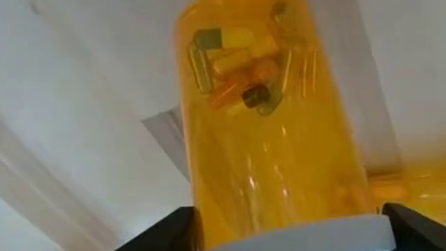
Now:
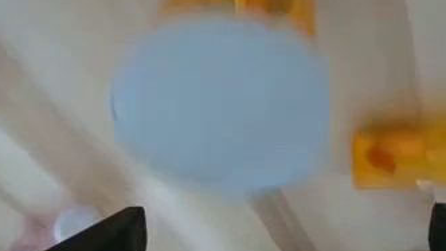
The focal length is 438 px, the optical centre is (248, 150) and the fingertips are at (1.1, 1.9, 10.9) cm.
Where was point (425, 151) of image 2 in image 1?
[405, 194]
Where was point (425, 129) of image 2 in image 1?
[404, 174]
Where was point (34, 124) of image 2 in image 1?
[26, 185]
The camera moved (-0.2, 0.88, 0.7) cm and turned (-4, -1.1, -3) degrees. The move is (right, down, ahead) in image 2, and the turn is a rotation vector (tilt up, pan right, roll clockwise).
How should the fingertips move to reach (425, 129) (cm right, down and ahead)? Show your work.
In image 1: (404, 174)
Lens distortion: small
Without the rotation = (404, 174) rotated by (4, 1.1, 3) degrees = (413, 152)
Shift in y = 152 - 129 = 23 px
Pixels from centre = 152 - 150 = 2 px
Depth = (focal length * move down - pixels from centre * move ahead) / shift = (438 * 0.88 - 2 * 0.7) / 23 = (385.44 - 1.4) / 23 = 384.04 / 23 = 16.7 cm
Right of the camera = (x - centre x) * depth / focal length = (425 - 248) * 16.7 / 438 = 6.7 cm
Down from the camera = (y - centre y) * depth / focal length = (129 - 150) * 16.7 / 438 = -0.8 cm
From the fingertips = (right, down, depth) - fingertips = (6.7, -0.8, 16.7) - (1.1, 1.9, 10.9) = (5.6, -2.7, 5.8) cm
Is that point where the fingertips would close? no
